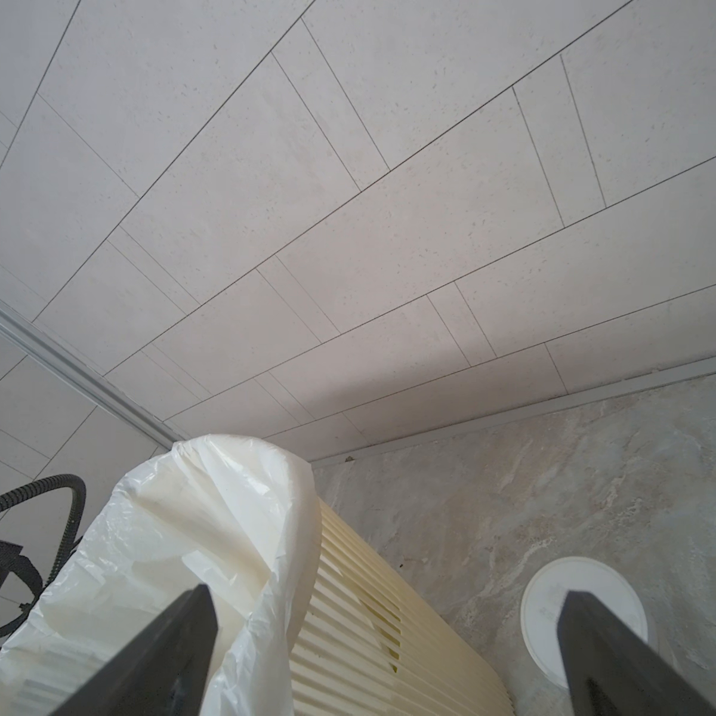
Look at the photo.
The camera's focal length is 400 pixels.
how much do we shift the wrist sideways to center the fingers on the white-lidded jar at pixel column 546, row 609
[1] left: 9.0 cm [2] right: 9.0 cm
2
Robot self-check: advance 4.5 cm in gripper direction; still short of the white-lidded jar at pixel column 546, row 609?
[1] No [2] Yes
2
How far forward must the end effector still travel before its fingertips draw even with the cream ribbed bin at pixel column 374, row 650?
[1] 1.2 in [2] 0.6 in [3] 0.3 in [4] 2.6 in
4
